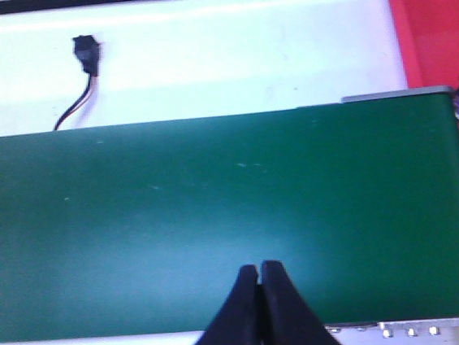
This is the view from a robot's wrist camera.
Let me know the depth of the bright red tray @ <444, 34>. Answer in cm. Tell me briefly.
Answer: I'd estimate 37.5 centimetres.
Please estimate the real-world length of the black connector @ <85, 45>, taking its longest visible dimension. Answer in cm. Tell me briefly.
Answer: Somewhere around 3.6 centimetres.
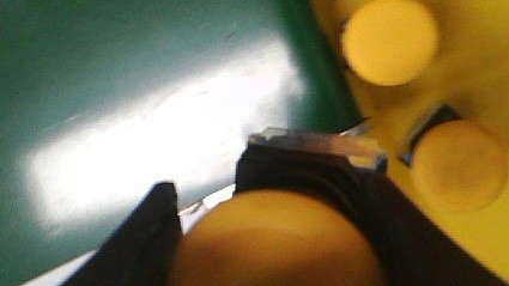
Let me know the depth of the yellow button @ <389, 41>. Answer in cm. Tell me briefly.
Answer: I'd estimate 24.3 centimetres.
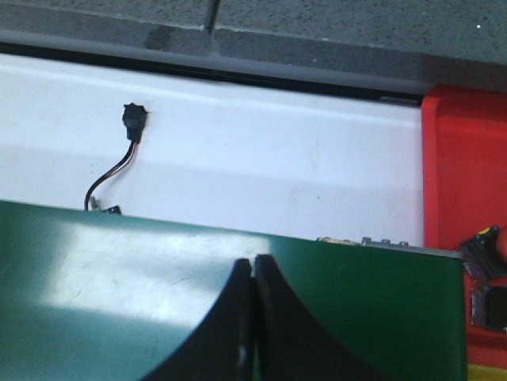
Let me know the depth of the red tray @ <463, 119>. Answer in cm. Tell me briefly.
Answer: I'd estimate 40.1 centimetres.
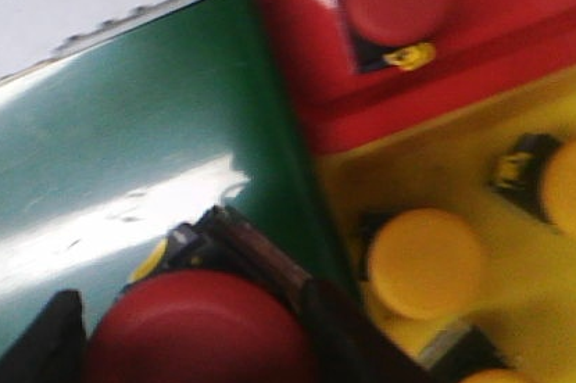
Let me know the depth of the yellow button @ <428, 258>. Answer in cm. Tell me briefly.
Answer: I'd estimate 23.6 centimetres.
